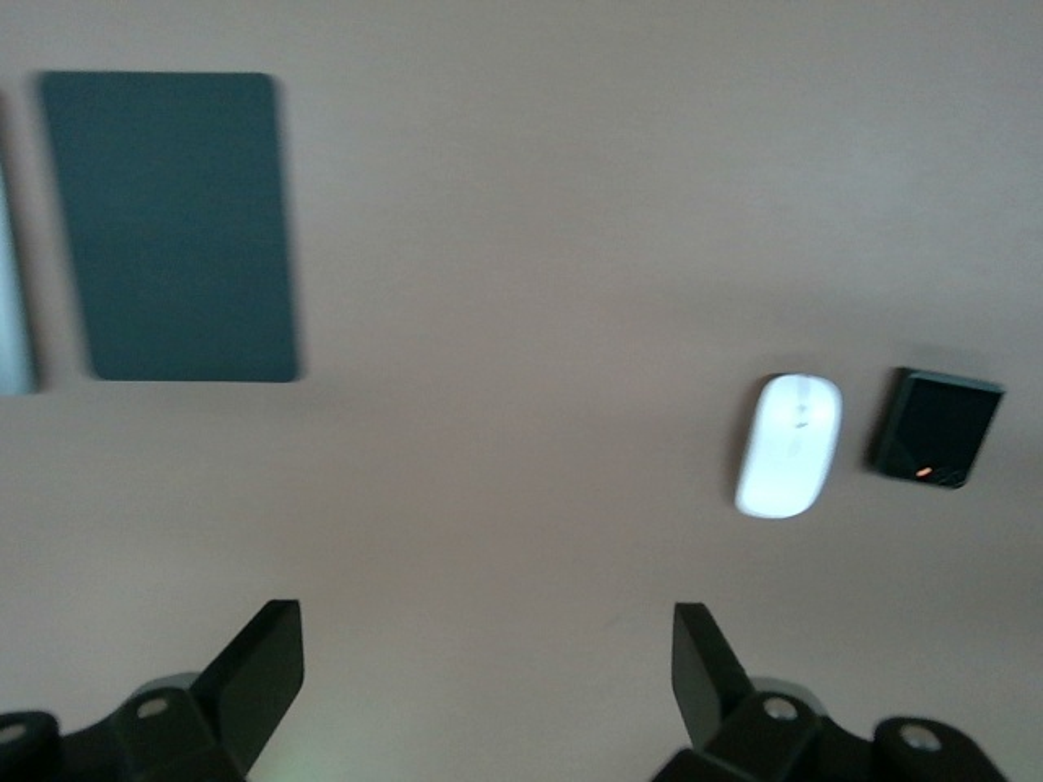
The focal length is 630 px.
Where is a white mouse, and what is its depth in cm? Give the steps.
Pixel: (794, 432)
Opposite edges: (773, 517), (808, 375)
Size in the image = √((808 - 773)² + (517 - 375)²) = 146 px
Physical size ≈ 11.1 cm
Depth = focal length · physical size / size in the image = 630 · 11.1 / 146 = 47.9 cm
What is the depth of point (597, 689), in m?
0.537
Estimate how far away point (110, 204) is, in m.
0.427
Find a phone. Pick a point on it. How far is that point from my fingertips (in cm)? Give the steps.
Where the fingertips would meet: pixel (486, 636), depth ≈ 16.4 cm
Phone: pixel (939, 414), depth ≈ 46.1 cm
Forward = object depth - fingertip depth = 46.1 - 16.4 = 29.7 cm
Right of the fingertips ≈ 31.4 cm
Down from the fingertips ≈ -5.0 cm
Straight-line distance = √(forward² + right² + down²) = √(29.7² + 31.4² + (-5.0)²) = 43.5 cm
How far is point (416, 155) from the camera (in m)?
0.421
